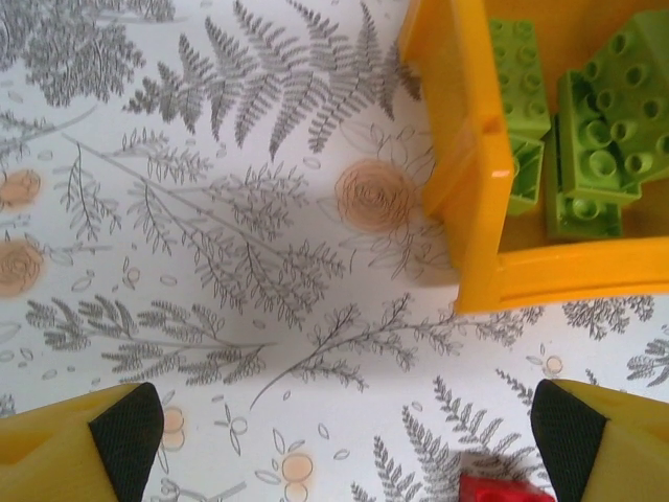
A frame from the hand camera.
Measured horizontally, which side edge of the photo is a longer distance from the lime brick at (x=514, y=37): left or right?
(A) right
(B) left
B
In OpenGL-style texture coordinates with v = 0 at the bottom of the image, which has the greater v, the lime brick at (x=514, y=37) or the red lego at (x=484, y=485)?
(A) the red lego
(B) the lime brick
B
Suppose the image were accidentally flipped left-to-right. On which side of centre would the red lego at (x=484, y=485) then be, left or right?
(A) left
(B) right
A
